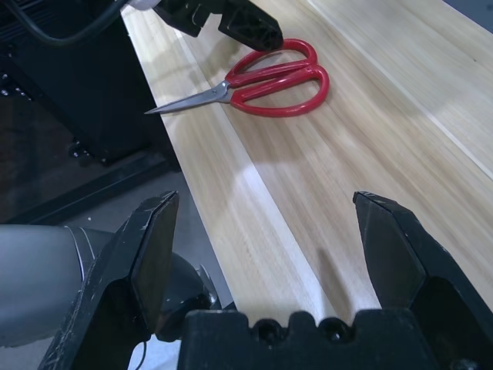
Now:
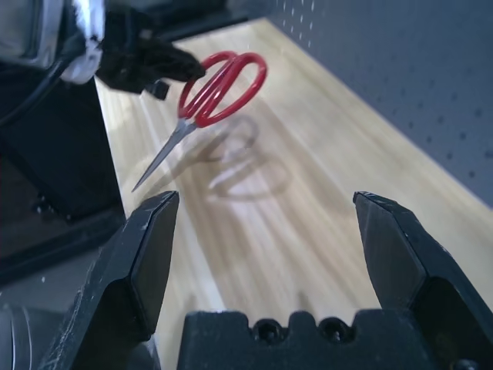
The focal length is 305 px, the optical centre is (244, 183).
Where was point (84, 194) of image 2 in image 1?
[116, 136]
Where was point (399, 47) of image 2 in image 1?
out of view
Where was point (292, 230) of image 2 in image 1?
[348, 134]
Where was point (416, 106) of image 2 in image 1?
out of view
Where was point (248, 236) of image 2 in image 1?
[300, 143]
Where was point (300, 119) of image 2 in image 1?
[350, 18]
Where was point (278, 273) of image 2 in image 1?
[336, 177]
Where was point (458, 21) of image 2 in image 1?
out of view
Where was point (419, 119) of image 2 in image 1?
out of view
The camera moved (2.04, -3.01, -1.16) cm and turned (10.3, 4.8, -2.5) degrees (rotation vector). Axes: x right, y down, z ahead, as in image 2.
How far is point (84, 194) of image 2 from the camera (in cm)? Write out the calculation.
In image 1: (116, 136)
Lens distortion: small
Corrected for the turn = (116, 136) rotated by (-10.3, -4.8, 2.5) degrees = (88, 184)
Disparity in y = 184 - 194 = -10 px
Pixels from centre = 184 - 183 = 1 px
Depth = (focal length * move down - pixels from centre * move ahead) / disparity = (305 * (-3.01) - 1 * (-1.16)) / (-10) = (-918.05 - (-1.16)) / (-10) = -916.89 / (-10) = 91.7 cm
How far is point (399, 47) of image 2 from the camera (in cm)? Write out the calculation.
In image 1: out of view, so can't triangulate
Depth by eye ~ 27.9 cm
